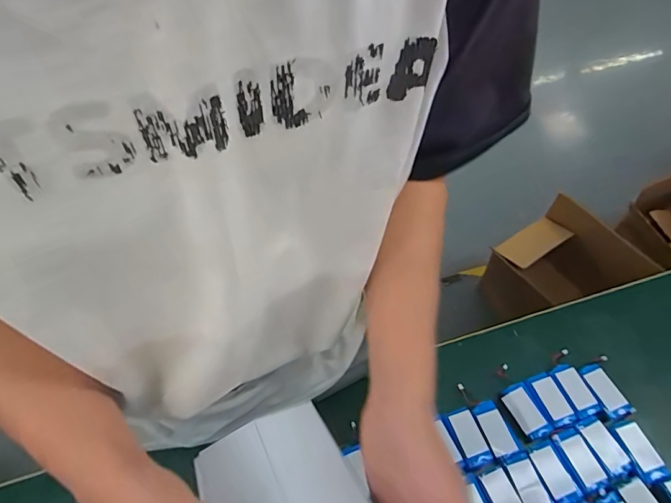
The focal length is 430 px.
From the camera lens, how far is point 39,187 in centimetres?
18.6

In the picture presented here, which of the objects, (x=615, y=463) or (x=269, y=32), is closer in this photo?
(x=269, y=32)

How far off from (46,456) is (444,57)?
13.77 inches

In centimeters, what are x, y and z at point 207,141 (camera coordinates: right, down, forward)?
(-5.9, -5.1, 19.4)

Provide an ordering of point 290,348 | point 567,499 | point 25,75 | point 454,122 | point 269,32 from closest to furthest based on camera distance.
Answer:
point 25,75 → point 269,32 → point 454,122 → point 290,348 → point 567,499

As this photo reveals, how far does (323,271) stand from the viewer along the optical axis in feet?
1.126

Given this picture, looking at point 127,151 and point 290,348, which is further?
point 290,348

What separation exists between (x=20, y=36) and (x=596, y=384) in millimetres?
679

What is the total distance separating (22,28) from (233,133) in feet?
0.286

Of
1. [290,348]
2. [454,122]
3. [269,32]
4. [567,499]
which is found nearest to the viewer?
[269,32]

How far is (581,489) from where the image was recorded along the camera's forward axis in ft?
1.697

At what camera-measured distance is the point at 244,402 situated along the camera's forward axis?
1.464 feet

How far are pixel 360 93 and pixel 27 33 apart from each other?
148mm

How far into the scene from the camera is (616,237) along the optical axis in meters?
1.066

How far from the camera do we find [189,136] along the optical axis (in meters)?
0.190

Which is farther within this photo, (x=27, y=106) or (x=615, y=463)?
(x=615, y=463)

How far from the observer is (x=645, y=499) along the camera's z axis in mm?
508

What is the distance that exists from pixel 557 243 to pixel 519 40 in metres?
1.038

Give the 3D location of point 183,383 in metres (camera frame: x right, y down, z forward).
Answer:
(-0.121, 0.104, 0.349)

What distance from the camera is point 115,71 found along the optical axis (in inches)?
6.56

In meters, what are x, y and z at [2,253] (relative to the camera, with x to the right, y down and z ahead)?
(-0.158, 0.000, 0.204)

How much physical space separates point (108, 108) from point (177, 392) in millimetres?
250

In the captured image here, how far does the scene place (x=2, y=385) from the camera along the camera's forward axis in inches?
11.39
